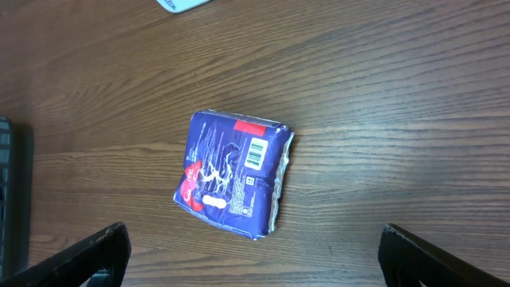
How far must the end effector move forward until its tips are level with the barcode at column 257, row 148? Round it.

Estimated 18 centimetres.

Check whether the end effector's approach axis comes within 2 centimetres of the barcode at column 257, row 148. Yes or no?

no

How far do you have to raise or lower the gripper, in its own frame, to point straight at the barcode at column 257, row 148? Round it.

Go 5 centimetres down.

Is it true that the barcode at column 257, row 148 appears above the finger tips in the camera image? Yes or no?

Yes.

